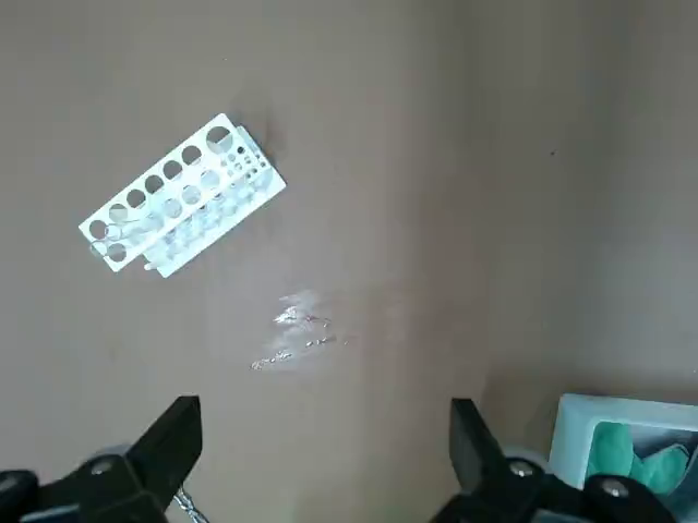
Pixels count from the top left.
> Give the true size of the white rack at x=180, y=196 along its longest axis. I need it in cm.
23.8 cm
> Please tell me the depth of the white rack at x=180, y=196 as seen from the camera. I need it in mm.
485 mm
